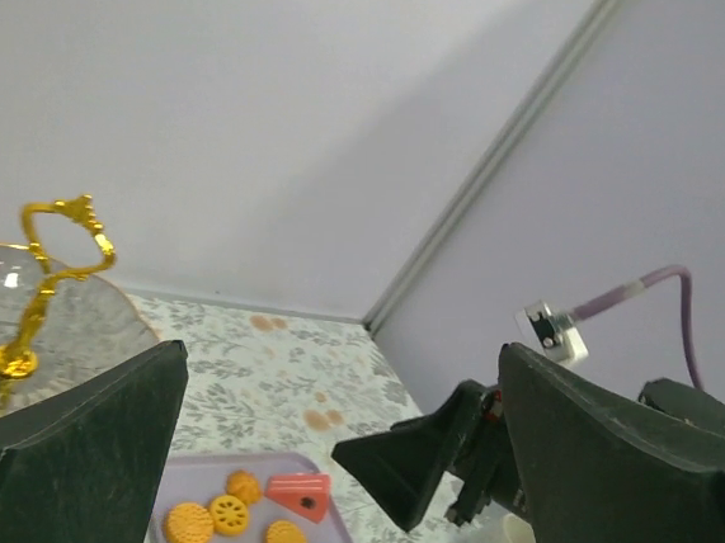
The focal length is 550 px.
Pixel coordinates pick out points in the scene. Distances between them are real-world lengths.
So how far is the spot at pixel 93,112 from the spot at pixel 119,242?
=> 0.19m
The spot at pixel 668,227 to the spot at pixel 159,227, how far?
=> 0.71m
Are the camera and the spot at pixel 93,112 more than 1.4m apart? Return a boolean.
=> False
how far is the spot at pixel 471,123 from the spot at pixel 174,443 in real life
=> 0.67m
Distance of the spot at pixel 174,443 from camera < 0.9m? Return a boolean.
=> True
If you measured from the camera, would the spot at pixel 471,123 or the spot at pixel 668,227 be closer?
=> The spot at pixel 668,227
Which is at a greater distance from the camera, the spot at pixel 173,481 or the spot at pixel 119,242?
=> The spot at pixel 119,242
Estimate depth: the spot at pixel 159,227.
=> 0.75m
